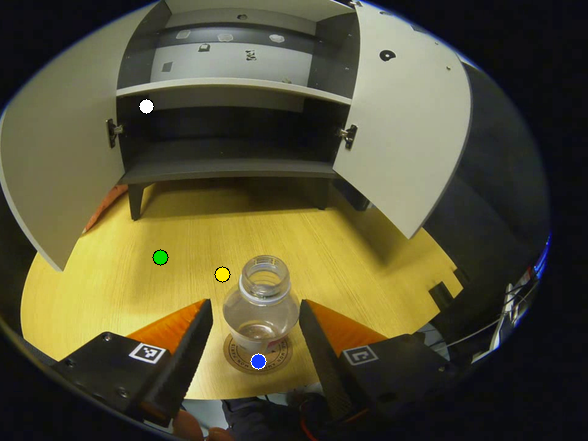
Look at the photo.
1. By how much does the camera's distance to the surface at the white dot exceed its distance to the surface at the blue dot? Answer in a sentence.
It's 0.162 meters farther away.
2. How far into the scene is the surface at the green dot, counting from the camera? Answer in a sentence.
It's 0.270 meters away.
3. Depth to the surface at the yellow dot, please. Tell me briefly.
Roughly 0.281 meters from the viewpoint.
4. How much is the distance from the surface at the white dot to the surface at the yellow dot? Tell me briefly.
About 0.534 meters, straight-line.
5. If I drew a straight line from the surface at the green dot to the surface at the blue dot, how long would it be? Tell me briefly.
Best guess: 0.245 meters.
